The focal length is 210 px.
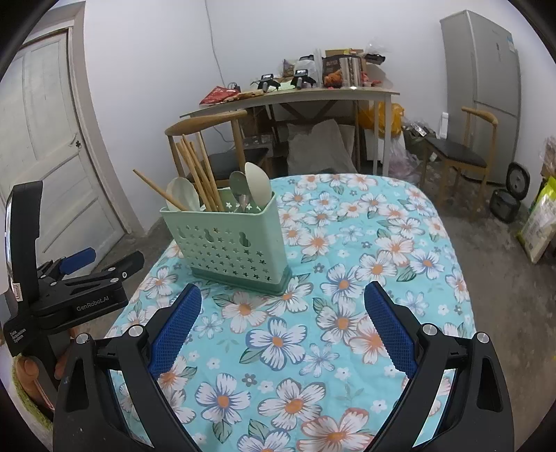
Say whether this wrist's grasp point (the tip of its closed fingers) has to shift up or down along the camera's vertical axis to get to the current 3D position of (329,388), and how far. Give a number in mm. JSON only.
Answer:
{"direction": "down", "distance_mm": 145}

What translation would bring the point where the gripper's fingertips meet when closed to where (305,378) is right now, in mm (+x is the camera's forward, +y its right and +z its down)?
(76, 24, 139)

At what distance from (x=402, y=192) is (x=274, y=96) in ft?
2.574

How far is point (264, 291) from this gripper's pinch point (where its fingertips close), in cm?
19.9

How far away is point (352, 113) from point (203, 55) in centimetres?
173.1

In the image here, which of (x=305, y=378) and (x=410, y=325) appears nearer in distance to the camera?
(x=410, y=325)

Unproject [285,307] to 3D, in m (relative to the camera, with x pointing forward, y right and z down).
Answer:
(0.289, 0.001, 0.111)

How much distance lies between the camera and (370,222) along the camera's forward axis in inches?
15.44

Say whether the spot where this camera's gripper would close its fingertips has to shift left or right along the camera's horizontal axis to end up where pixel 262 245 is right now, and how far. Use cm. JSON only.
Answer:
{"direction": "left", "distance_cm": 2.7}

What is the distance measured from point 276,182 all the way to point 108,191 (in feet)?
4.912

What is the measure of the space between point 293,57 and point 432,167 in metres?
1.768

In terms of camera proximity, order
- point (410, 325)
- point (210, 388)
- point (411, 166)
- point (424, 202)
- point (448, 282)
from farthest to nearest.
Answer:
point (411, 166)
point (424, 202)
point (448, 282)
point (210, 388)
point (410, 325)

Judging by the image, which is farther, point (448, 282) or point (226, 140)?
point (226, 140)

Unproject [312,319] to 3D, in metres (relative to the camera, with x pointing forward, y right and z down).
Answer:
(0.269, 0.038, 0.121)

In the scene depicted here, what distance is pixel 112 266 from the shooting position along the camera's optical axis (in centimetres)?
13.5

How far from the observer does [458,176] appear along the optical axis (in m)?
1.193

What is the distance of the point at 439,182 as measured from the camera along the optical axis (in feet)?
4.607

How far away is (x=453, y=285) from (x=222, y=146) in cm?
218.2

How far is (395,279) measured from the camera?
28.4 cm

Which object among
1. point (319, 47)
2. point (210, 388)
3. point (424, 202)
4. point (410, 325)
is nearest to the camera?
point (410, 325)

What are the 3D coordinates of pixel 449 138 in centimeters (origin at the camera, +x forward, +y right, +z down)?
(147.7, 160.6, -87.3)

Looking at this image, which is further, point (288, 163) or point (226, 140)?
point (226, 140)

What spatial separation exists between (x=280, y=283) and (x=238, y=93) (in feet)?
4.270

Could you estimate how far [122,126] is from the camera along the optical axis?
106.3cm

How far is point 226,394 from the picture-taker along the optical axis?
0.194m

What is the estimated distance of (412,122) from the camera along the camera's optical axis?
165.0 cm

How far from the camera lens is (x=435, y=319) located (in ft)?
0.706
